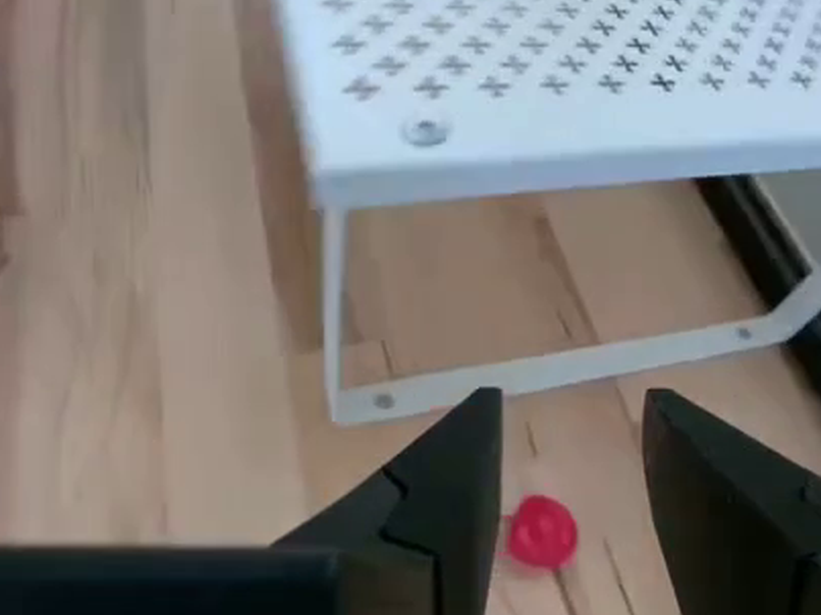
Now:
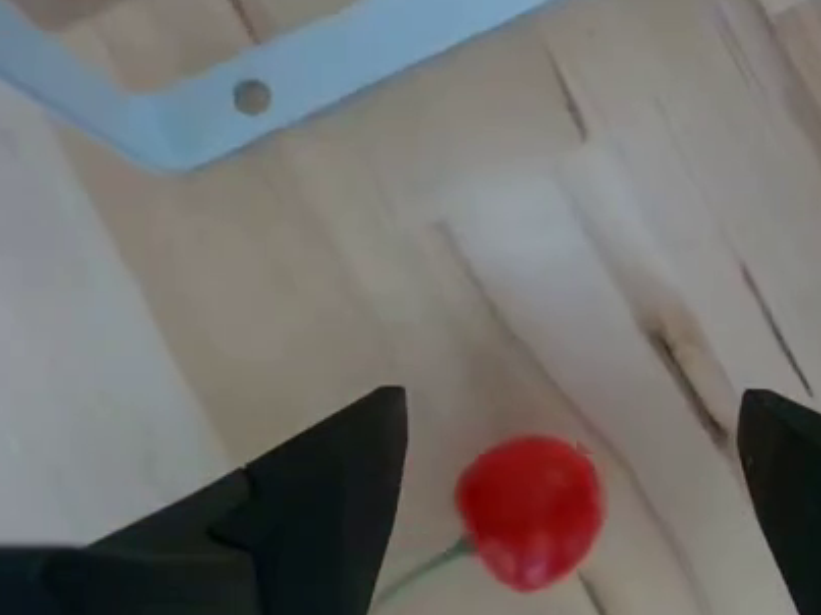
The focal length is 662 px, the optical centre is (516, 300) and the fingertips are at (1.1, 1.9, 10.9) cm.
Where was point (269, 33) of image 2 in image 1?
[400, 375]
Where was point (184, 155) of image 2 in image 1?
[345, 419]
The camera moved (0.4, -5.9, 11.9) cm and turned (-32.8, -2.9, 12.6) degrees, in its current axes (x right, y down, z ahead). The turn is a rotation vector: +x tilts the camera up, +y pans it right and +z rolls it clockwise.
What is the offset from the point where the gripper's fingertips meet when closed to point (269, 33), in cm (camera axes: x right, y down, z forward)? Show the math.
In image 1: (400, 375)
Lens distortion: small
Without the rotation = (400, 375) rotated by (32.8, 2.9, -12.6) degrees = (401, 0)
Disparity in x = 401 − 269 = 132 px
Pixels from centre = 401 − 516 = -115 px
Depth = (focal length × move right − pixels from centre × move ahead) ÷ disparity = (662 × 0.4 − (-115) × 11.9) ÷ 132 = (264.8 − (-1368.5)) ÷ 132 = 1633.3 ÷ 132 = 12.4 cm
Right of the camera = (x − centre x) × depth ÷ focal length = (269 − 516) × 12.4 ÷ 662 = -4.6 cm
Down from the camera = (y − centre y) × depth ÷ focal length = (33 − 300) × 12.4 ÷ 662 = -5.0 cm
Offset = (right, down, depth) − fingertips = (-4.6, -5.0, 12.4) − (1.1, 1.9, 10.9) = (-5.7, -6.9, 1.5) cm
Would the fingertips close on that exact spot? no
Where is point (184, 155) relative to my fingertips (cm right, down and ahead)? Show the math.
In image 1: (345, 419)
Lens distortion: small
Without the rotation = (345, 419) rotated by (32.8, 2.9, -12.6) degrees = (361, 62)
Disparity in x = 361 − 184 = 177 px
Pixels from centre = 361 − 516 = -155 px
Depth = (focal length × move right − pixels from centre × move ahead) ÷ disparity = (662 × 0.4 − (-155) × 11.9) ÷ 177 = (264.8 − (-1844.5)) ÷ 177 = 2109.3 ÷ 177 = 11.9 cm
Right of the camera = (x − centre x) × depth ÷ focal length = (184 − 516) × 11.9 ÷ 662 = -6.0 cm
Down from the camera = (y − centre y) × depth ÷ focal length = (155 − 300) × 11.9 ÷ 662 = -2.6 cm
Offset = (right, down, depth) − fingertips = (-6.0, -2.6, 11.9) − (1.1, 1.9, 10.9) = (-7.1, -4.5, 1.0) cm
Would the fingertips close on that exact spot? no
